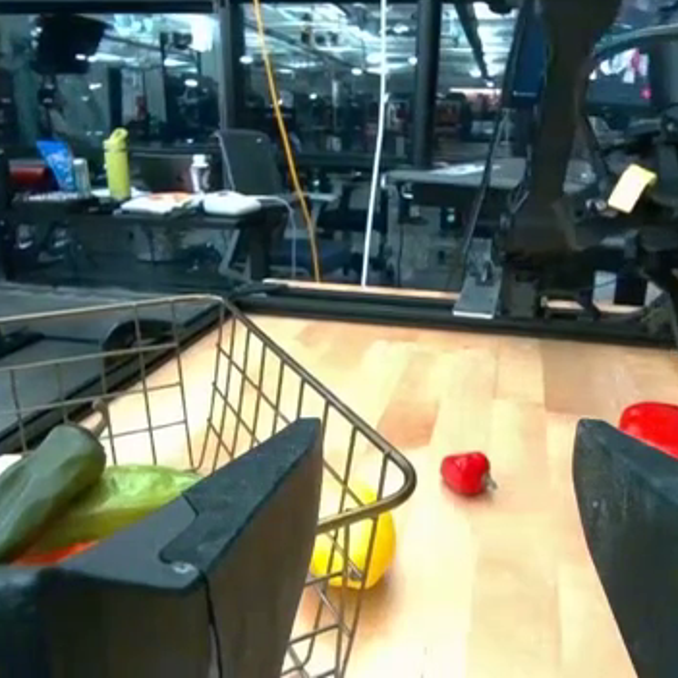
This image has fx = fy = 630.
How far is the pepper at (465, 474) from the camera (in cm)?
42.9
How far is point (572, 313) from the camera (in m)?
0.789
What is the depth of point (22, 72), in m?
3.281
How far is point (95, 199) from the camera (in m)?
2.087
